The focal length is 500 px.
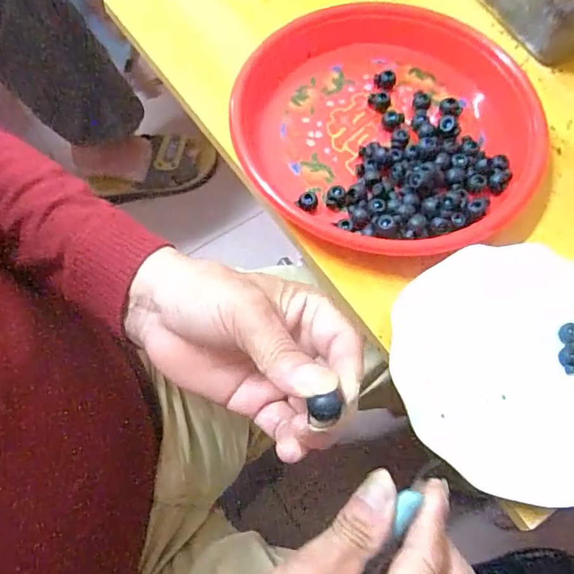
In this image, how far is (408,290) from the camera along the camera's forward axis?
1.232 ft

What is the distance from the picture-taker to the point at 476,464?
329 mm

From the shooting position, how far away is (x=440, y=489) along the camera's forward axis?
23.5cm

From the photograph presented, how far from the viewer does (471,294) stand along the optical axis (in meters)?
0.39

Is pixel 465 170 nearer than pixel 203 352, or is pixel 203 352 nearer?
pixel 203 352

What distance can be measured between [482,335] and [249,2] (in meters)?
0.40

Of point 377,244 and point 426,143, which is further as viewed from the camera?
point 426,143

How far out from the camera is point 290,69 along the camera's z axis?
0.49 m

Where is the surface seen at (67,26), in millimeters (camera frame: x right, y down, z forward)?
(-289, -335, 679)

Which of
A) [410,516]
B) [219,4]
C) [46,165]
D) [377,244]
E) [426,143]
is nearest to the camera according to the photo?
[410,516]

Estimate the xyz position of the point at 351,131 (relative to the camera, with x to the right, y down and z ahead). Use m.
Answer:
(0.054, -0.131, 0.460)

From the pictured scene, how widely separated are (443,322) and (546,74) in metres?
0.29

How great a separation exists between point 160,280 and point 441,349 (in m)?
0.21

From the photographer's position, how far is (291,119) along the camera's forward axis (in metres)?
0.46

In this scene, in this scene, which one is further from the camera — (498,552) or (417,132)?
(498,552)

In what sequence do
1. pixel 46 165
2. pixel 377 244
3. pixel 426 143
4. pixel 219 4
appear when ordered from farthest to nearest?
1. pixel 219 4
2. pixel 426 143
3. pixel 377 244
4. pixel 46 165

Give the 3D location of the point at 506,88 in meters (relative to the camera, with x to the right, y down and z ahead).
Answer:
(0.180, -0.161, 0.457)

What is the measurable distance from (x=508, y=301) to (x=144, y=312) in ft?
0.89

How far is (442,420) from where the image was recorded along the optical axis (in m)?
0.34

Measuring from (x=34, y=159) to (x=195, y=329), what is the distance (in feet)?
0.59

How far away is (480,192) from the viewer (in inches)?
16.90

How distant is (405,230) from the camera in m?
0.39

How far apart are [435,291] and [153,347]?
21.4 centimetres
